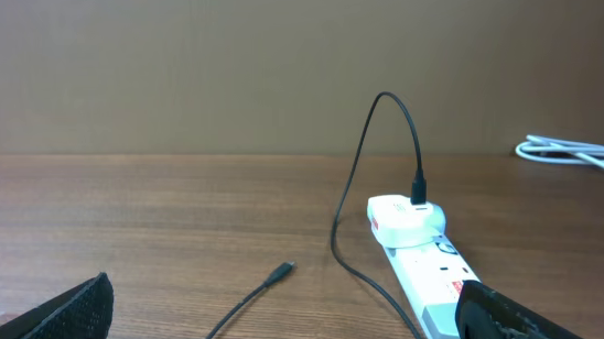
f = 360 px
distance from camera to point (x=323, y=198) - 50 centimetres
closer to camera (point (x=502, y=203) vs point (x=329, y=302)) - Point (x=329, y=302)
proximity winner point (x=363, y=319) vs point (x=75, y=86) - Point (x=363, y=319)
measured depth of point (x=117, y=220) - 46 centimetres
range to point (x=255, y=167) - 59 centimetres
